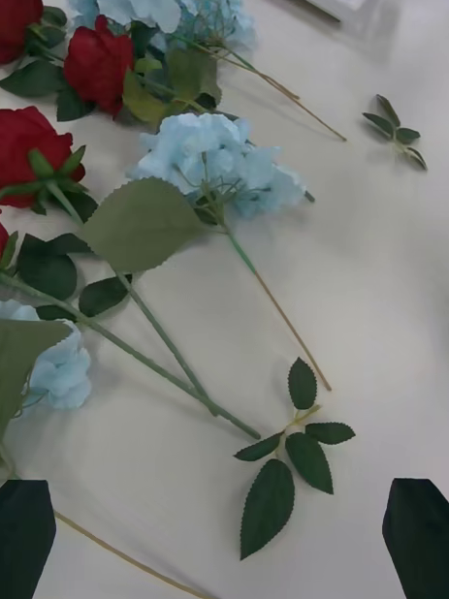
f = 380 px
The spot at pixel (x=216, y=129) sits 13 in from the camera.
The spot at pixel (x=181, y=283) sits 15 in from the camera.
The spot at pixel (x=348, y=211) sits 19 in from the camera.
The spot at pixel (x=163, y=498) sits 11 in from the camera.
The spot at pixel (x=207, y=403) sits 13 in from the camera.
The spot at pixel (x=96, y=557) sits 10 in from the camera.
